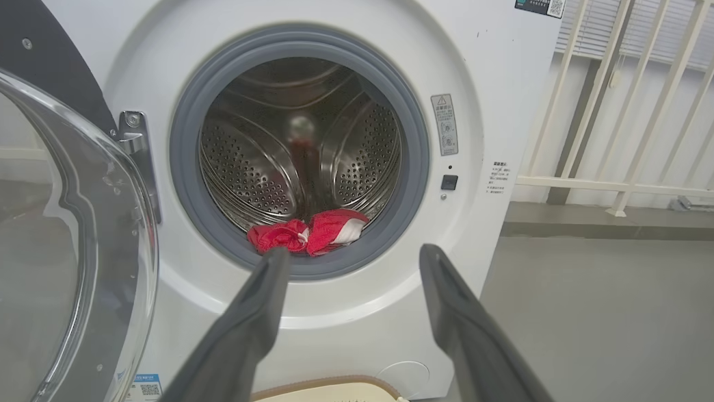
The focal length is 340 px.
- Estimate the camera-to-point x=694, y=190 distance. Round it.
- ~1.57 m
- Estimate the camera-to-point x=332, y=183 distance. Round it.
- ~0.76 m
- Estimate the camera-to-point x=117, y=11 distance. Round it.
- ~0.31 m
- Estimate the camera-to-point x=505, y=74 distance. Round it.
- ~0.40 m
